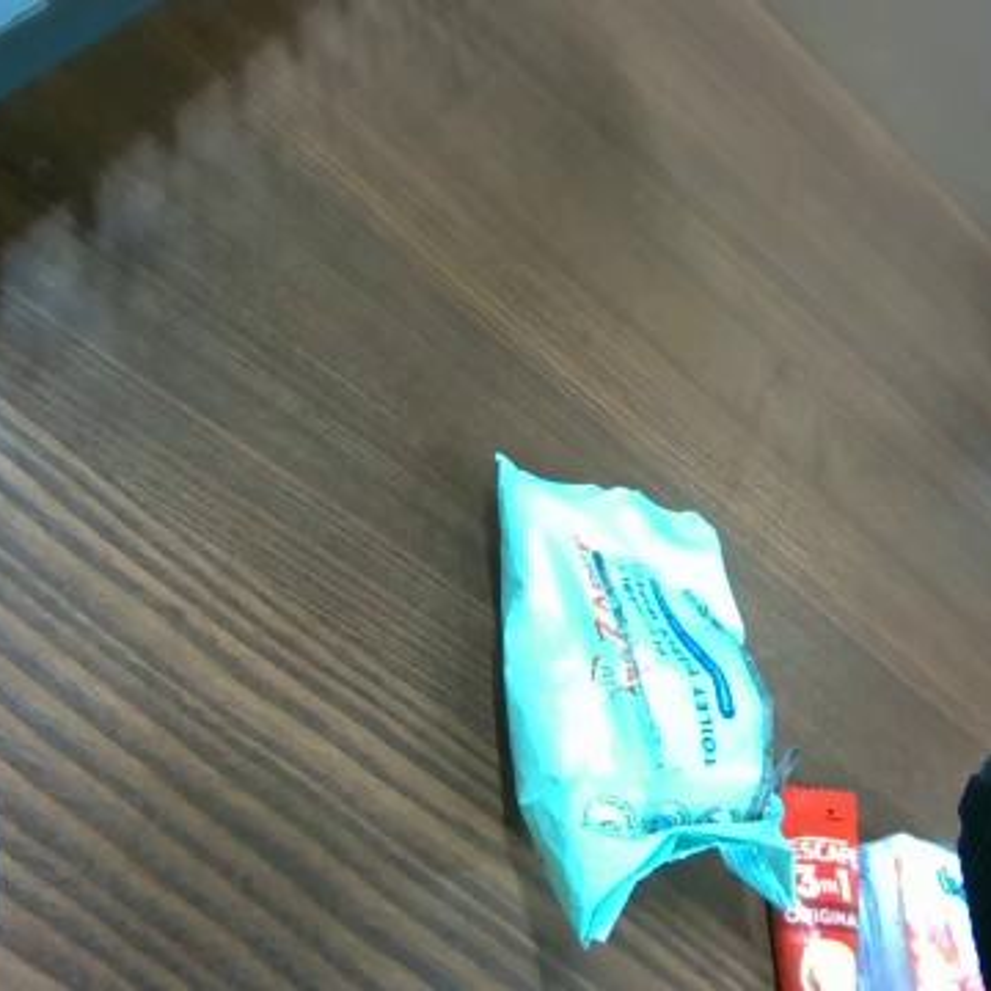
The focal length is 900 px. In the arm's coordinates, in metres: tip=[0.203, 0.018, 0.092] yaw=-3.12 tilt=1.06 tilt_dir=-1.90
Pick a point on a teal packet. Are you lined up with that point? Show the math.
Teal packet: at (651, 774)
Going straight down, the gripper lands at: (203, 891)
Gap right in the picture: about 0.085 m
Gap up in the picture: about 0.027 m
Picture right, in the arm's axes = (cos(yaw), sin(yaw)) = (cos(-3.12), sin(-3.12)) = (-1.000, -0.022)
Picture up, in the arm's axes = (-sin(yaw), cos(yaw)) = (0.022, -1.000)
Move = gap right * picture right + gap up * picture up = 0.085 * (-1.000, -0.022) + 0.027 * (0.022, -1.000) = (-0.084, -0.029) m
Goal = tip + move = (0.203, 0.018) + (-0.084, -0.029) = (0.119, -0.011) m
Length of the move = sqrt((-0.084)^2 + (-0.029)^2) = 0.089 m
Lined up (within 0.02 m)? 0.089 >= 0.02, so no
